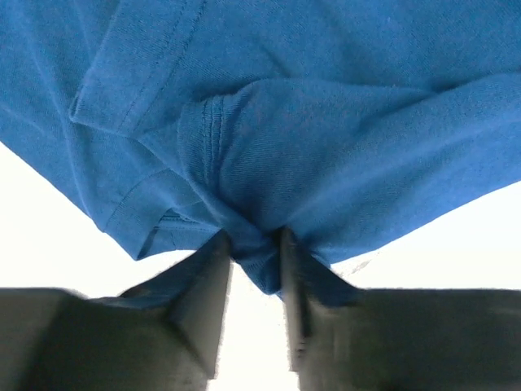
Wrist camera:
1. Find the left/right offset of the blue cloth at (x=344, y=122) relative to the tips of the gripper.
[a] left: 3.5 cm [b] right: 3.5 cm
b
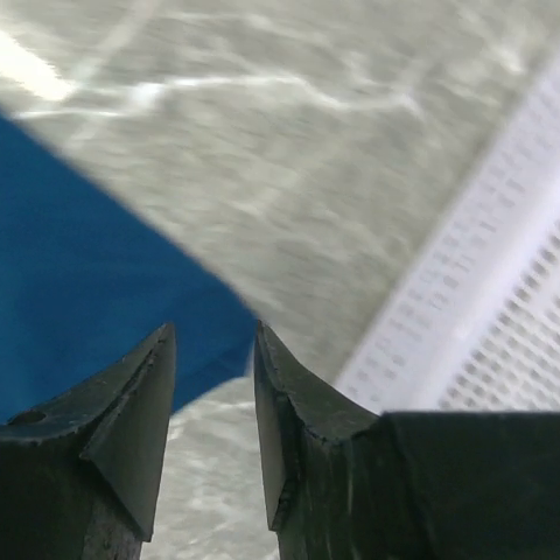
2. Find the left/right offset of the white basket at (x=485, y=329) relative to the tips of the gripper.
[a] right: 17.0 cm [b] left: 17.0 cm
a
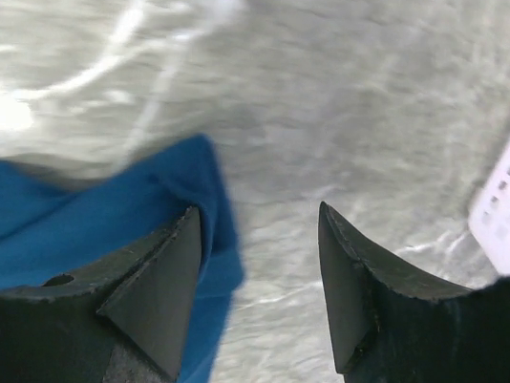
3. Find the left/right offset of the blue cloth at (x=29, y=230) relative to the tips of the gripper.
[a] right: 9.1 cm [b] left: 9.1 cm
b
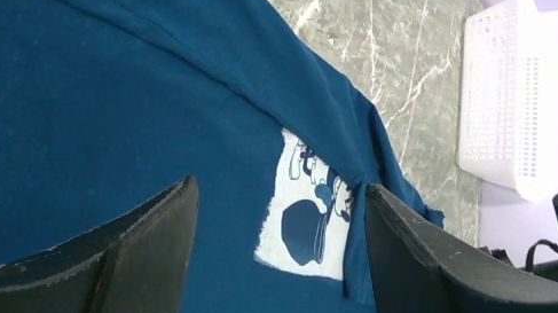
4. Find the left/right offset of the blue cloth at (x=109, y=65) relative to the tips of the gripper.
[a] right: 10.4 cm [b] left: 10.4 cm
b
